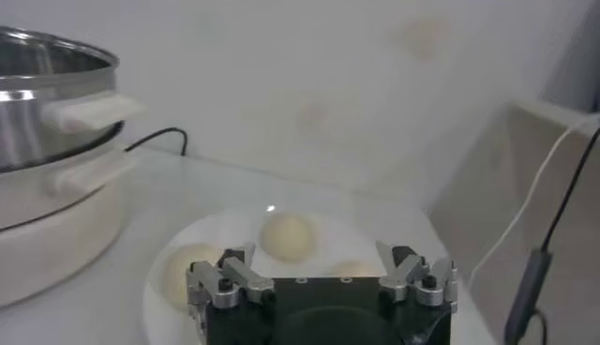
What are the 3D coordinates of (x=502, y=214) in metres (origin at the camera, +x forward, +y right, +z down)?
(0.668, 0.437, 0.078)

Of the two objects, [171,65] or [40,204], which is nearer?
[40,204]

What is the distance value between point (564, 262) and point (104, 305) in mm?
868

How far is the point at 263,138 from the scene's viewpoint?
0.634 metres

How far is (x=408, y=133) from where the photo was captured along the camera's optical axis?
2.004 feet

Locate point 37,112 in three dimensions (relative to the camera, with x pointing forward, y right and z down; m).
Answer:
(0.253, -0.219, -0.054)

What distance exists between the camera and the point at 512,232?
68.1cm

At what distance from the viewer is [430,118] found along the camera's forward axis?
0.596 m

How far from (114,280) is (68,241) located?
0.067 meters

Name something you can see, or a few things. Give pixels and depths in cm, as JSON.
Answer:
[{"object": "steamer", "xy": [47, 95], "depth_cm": 25.5}]

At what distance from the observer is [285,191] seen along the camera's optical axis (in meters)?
0.609

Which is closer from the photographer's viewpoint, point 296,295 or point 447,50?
point 296,295

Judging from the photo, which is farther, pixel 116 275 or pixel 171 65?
pixel 171 65

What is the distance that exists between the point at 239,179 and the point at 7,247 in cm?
37.5

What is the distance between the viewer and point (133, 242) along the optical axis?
1.343ft

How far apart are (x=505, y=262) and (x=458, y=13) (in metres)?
0.552

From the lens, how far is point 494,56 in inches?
21.37

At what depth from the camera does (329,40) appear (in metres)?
0.550
